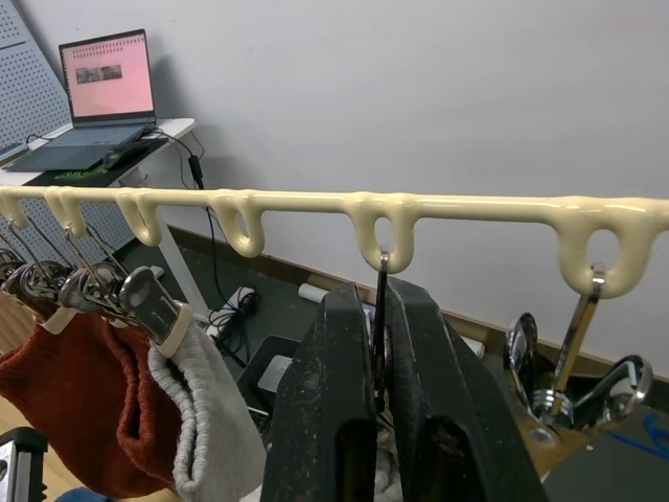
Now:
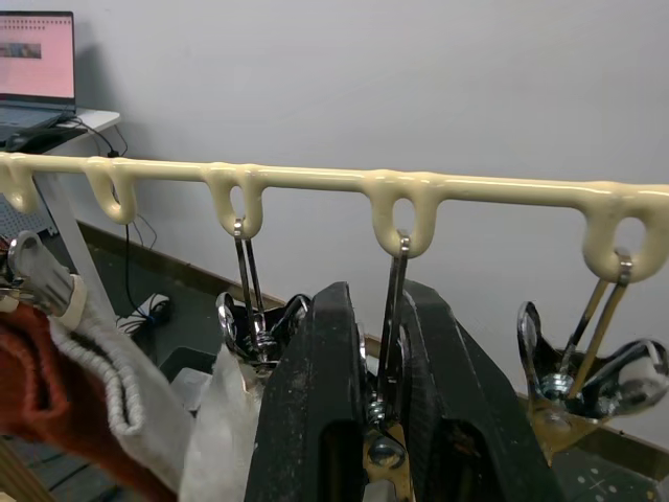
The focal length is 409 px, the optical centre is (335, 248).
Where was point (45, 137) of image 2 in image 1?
[134, 151]
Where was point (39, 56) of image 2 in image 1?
[120, 76]
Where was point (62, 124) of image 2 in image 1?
[146, 137]
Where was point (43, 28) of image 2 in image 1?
[121, 49]
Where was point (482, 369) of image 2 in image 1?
on the gripper
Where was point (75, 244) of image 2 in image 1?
[168, 247]
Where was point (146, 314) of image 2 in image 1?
[236, 306]
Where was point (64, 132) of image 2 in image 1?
[149, 143]
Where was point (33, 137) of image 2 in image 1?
[124, 152]
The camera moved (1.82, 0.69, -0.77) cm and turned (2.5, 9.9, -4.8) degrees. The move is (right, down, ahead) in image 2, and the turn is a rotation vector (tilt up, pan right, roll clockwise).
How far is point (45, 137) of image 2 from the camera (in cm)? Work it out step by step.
Same point in image 1: (134, 151)
Lens distortion: small
Without the rotation = (134, 151) rotated by (-2.5, -9.9, 4.8) degrees = (50, 139)
Shift in x = 50 - 45 = 5 px, too small to triangulate
Depth by eye ≈ 87.8 cm
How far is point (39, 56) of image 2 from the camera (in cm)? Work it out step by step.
Same point in image 1: (120, 76)
Lens distortion: small
Without the rotation = (120, 76) rotated by (-2.5, -9.9, 4.8) degrees = (42, 57)
Shift in x = 42 - 39 = 3 px, too small to triangulate
Depth by eye ≈ 102.3 cm
